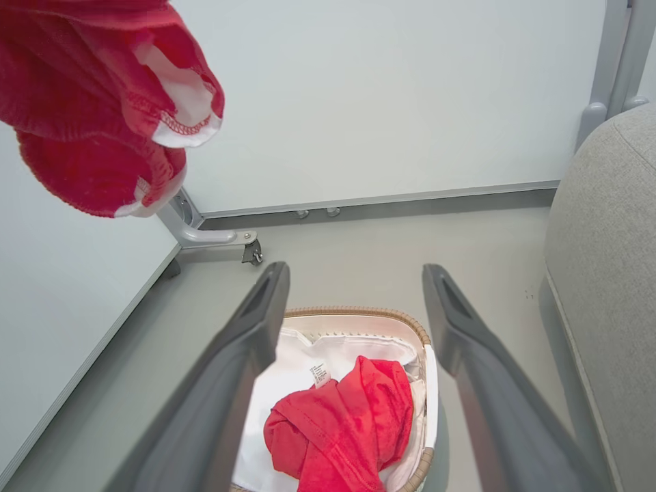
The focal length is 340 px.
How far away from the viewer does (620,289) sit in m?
0.278

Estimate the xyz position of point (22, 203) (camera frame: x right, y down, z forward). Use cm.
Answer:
(-50.1, -7.0, 55.4)

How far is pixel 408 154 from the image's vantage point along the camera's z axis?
28.00 inches

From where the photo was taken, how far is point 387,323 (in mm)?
460

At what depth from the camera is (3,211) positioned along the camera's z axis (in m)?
0.529

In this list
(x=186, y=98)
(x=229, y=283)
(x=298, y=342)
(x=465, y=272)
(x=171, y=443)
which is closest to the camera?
(x=171, y=443)

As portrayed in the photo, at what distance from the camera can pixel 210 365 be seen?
0.072 m

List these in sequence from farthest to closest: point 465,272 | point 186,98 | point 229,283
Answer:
1. point 229,283
2. point 465,272
3. point 186,98

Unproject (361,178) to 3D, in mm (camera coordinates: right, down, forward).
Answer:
(77, -156, 778)

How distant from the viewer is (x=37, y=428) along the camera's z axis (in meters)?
0.559

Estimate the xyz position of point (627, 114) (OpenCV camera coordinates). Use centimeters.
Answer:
(33.5, -14.7, 35.0)

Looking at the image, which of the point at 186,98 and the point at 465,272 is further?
the point at 465,272

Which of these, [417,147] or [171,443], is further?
[417,147]

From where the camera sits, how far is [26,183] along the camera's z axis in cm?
56.0

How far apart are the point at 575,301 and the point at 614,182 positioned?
0.137 meters

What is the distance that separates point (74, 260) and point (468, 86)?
793mm

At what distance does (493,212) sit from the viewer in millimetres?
759

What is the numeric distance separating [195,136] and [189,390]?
15.1 centimetres

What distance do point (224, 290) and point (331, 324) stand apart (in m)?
0.408

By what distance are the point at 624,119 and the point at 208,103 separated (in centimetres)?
42.6

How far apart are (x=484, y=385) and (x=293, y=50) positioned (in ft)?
2.270

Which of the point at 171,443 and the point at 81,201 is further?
the point at 81,201

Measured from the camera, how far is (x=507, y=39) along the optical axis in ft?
1.763
